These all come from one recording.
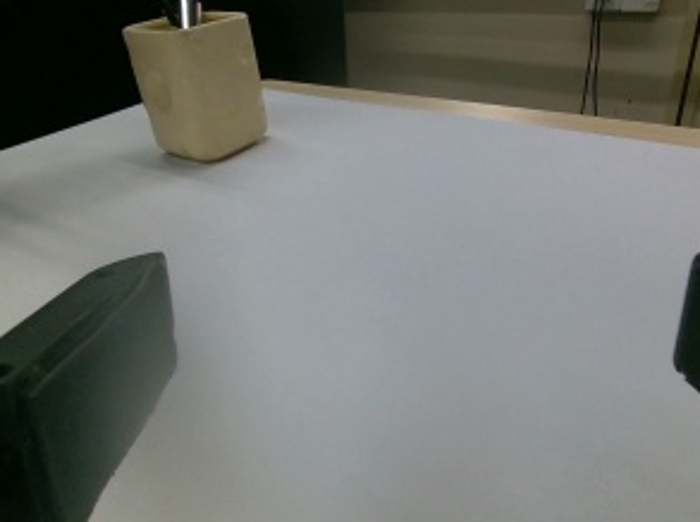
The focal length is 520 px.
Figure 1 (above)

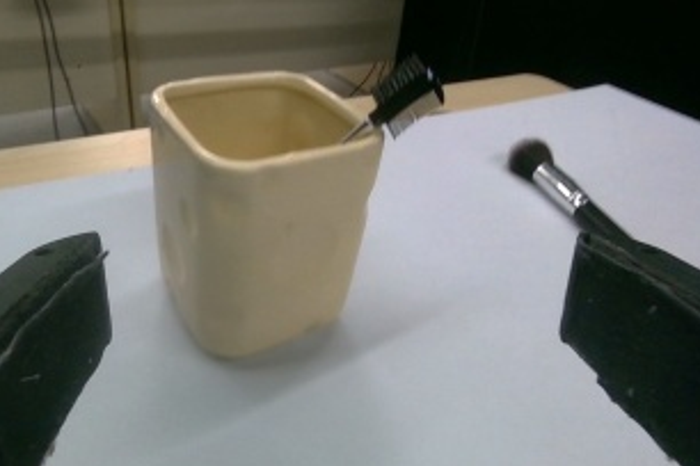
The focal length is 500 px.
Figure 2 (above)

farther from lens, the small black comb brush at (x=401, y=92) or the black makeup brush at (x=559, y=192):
the black makeup brush
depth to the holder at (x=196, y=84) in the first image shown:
40 cm
